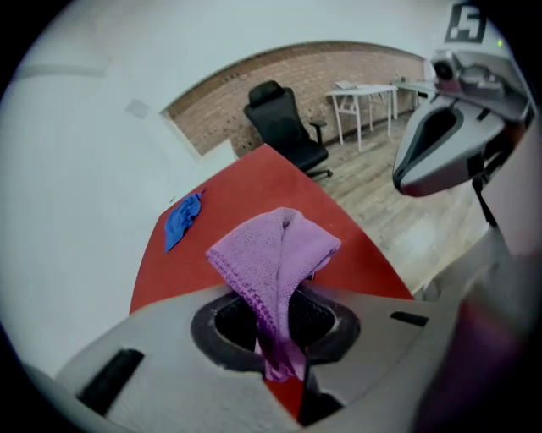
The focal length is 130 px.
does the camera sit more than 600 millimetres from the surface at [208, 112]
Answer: yes
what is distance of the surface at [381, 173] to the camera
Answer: Looks like 1117 millimetres.
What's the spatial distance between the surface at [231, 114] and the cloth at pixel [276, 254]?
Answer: Around 1706 millimetres.
